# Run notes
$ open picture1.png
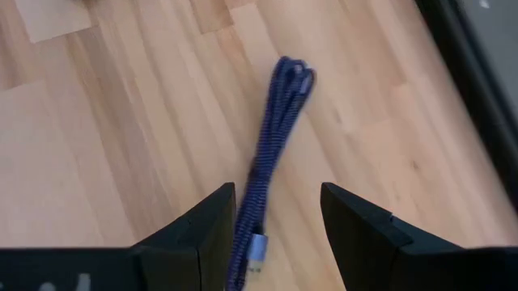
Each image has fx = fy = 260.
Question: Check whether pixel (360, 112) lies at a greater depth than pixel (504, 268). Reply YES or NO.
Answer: YES.

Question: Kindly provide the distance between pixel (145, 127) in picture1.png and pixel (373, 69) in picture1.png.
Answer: 18.2 centimetres

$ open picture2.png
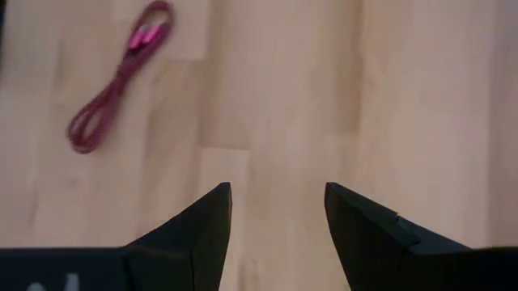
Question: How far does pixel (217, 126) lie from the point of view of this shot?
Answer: Its depth is about 22.9 centimetres.

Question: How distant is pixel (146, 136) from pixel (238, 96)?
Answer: approx 8.8 centimetres

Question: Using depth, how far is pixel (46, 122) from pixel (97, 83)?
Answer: My estimate is 5.7 centimetres.

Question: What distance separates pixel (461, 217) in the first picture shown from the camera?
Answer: Maybe 21.1 centimetres.

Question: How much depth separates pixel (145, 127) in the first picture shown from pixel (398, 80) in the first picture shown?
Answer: Pixel (398, 80) in the first picture shown is farther by 3.5 centimetres.

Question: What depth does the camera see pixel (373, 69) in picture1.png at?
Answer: About 21.4 centimetres from the camera.

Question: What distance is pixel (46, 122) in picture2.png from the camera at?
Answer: Maybe 23.4 centimetres.

